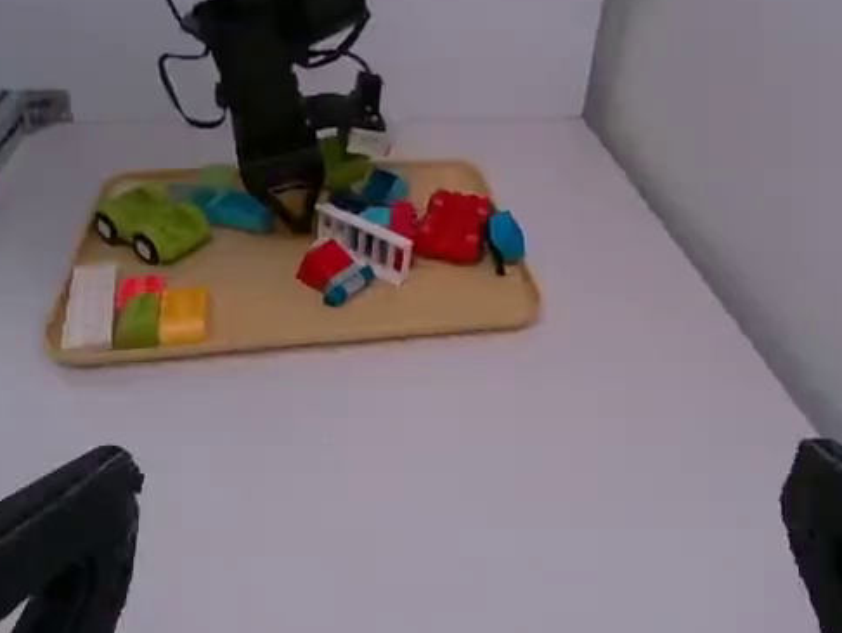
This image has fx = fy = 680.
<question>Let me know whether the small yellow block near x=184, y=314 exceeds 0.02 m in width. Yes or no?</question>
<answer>yes</answer>
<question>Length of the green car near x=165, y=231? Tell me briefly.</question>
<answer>Estimated 0.093 m.</answer>
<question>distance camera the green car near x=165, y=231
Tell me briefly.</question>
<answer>It's about 0.579 m away.</answer>
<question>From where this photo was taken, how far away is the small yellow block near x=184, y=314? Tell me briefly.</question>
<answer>0.502 m from the camera.</answer>
